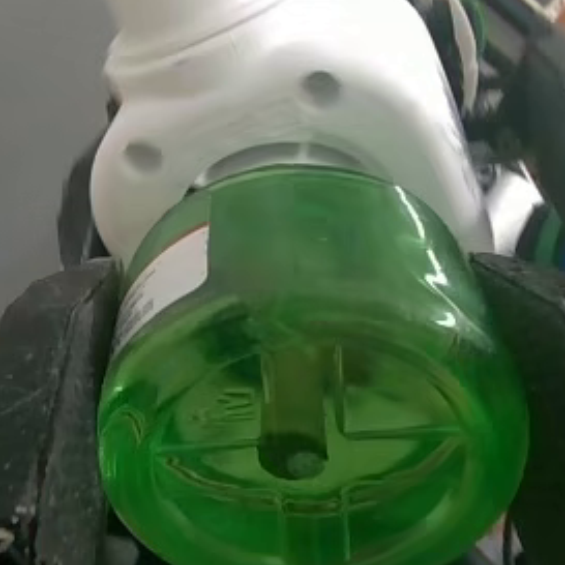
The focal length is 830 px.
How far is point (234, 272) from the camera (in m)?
0.078
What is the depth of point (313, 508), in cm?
8.6
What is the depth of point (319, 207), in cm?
8.8
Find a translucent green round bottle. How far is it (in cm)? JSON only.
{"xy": [313, 412], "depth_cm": 7.9}
